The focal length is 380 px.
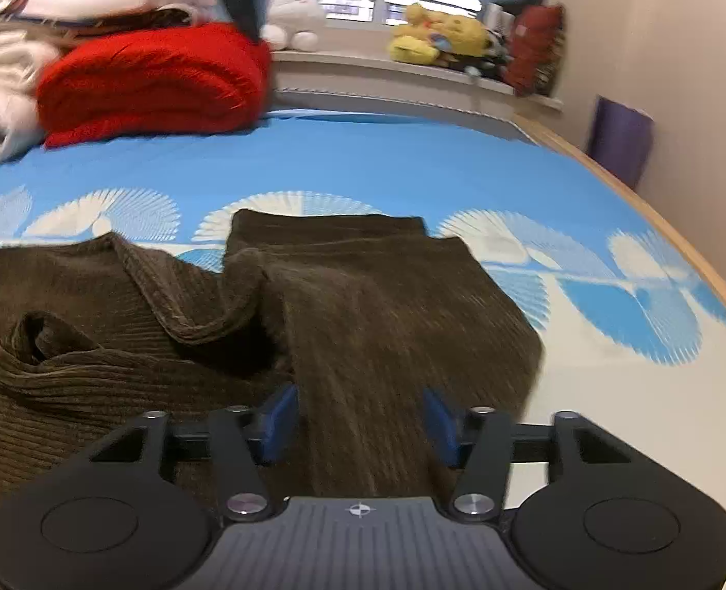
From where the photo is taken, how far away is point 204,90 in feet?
2.236

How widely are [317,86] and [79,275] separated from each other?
1095 millimetres

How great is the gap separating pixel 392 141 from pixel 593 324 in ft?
1.957

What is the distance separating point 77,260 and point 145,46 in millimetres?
554

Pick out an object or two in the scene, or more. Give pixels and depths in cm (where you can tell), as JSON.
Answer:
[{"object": "pants", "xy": [366, 317]}, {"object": "red blanket", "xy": [154, 85], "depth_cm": 65.3}]

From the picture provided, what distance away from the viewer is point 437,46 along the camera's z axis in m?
1.151

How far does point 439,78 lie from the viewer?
1.167 meters

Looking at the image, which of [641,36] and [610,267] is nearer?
[610,267]

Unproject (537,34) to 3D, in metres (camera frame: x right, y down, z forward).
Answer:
(0.607, -0.916, 1.024)

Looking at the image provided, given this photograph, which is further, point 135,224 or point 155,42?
point 155,42

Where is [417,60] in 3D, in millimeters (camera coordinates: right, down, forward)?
(185, -799, 1135)

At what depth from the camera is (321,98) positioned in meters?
1.120

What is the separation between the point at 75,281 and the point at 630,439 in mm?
570

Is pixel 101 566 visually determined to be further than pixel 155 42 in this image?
No

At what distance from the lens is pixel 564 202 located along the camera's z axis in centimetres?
66.0

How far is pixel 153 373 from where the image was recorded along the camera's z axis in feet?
0.763

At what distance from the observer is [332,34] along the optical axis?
1.233 meters

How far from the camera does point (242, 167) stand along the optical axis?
623 millimetres
